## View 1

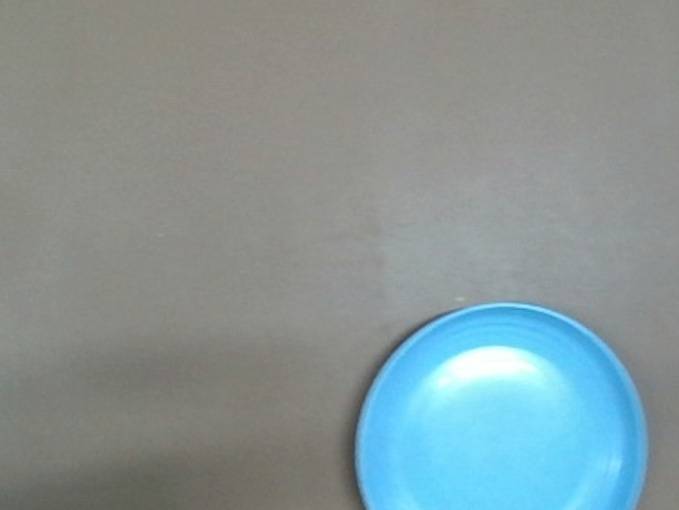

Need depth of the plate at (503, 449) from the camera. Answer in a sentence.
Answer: It's 18.5 inches away.
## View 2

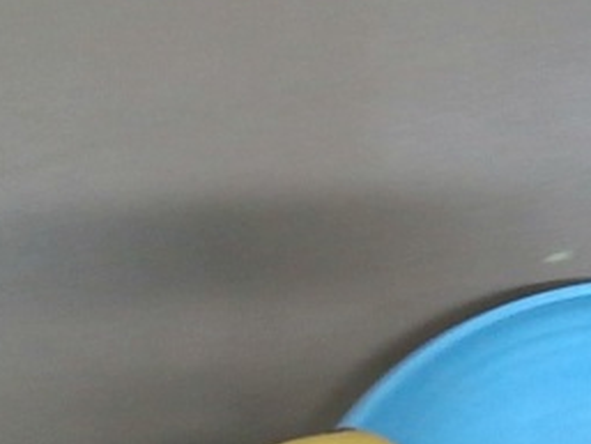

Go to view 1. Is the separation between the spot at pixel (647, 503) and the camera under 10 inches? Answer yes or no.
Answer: No.
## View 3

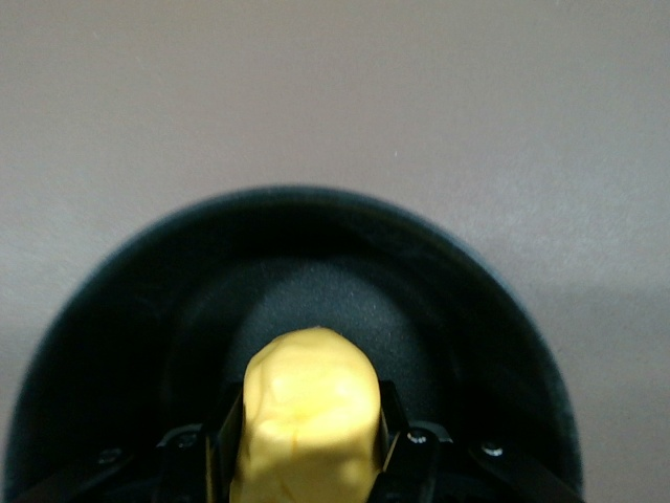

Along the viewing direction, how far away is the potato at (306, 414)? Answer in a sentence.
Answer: The depth is 5.1 inches.
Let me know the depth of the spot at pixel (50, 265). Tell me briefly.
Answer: 8.2 inches, roughly.
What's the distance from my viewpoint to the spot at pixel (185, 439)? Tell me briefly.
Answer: Estimated at 4.5 inches.
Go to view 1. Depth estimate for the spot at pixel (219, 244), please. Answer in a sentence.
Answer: Its depth is about 19.0 inches.
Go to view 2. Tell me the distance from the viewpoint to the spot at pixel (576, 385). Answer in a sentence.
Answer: Its depth is about 9.6 inches.
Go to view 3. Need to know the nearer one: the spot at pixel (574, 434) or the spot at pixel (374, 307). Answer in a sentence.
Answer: The spot at pixel (574, 434) is the nearer one.
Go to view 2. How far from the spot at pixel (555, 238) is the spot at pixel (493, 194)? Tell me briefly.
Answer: Roughly 0.9 inches in a straight line.
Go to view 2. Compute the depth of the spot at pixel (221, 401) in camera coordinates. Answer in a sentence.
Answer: It's 10.8 inches away.
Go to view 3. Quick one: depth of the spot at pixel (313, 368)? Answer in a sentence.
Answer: It's 5.4 inches away.
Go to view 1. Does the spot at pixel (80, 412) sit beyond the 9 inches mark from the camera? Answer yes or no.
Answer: Yes.
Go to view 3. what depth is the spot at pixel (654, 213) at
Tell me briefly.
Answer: Somewhere near 8.0 inches.
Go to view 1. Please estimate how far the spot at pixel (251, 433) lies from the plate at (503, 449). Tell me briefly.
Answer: About 6.8 inches apart.
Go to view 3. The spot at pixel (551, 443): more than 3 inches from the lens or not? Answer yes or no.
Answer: Yes.
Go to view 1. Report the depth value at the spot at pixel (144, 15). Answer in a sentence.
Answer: I'd say 19.4 inches.
